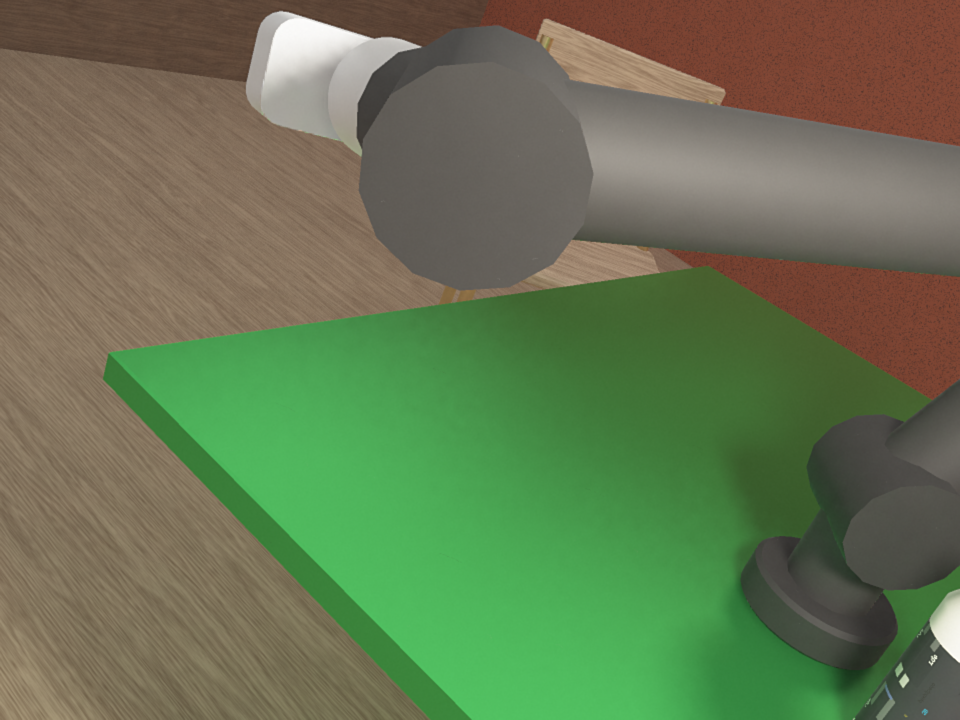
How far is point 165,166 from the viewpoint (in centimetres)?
288.8

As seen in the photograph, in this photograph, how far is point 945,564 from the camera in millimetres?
737

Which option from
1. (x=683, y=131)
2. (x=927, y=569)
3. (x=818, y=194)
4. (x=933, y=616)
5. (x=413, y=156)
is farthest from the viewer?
(x=927, y=569)

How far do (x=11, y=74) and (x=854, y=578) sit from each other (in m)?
3.11

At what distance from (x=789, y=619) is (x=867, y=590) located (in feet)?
0.21

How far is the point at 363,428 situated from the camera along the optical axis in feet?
2.73

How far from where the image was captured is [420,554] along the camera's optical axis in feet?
2.34

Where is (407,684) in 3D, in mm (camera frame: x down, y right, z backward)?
(209, -47, -629)

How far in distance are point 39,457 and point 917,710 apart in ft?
4.62

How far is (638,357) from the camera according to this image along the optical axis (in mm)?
1189

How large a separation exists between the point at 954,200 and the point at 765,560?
38.5 cm

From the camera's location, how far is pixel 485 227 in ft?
1.35

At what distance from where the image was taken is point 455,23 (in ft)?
14.81

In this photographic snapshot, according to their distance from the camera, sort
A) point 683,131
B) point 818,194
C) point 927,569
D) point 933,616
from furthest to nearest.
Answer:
point 927,569, point 933,616, point 818,194, point 683,131

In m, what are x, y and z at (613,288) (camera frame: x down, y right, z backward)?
(-0.101, 0.188, -1.375)

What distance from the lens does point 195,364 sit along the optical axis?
2.704 ft

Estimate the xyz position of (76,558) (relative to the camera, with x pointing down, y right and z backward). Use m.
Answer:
(0.296, -0.603, -1.459)

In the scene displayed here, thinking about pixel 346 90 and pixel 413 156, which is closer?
pixel 413 156

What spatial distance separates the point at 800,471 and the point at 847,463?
320 mm

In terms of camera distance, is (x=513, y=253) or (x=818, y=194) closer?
(x=513, y=253)

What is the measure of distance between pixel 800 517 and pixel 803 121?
0.57 metres

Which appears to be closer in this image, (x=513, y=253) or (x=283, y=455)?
(x=513, y=253)

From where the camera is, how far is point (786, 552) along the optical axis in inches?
32.91
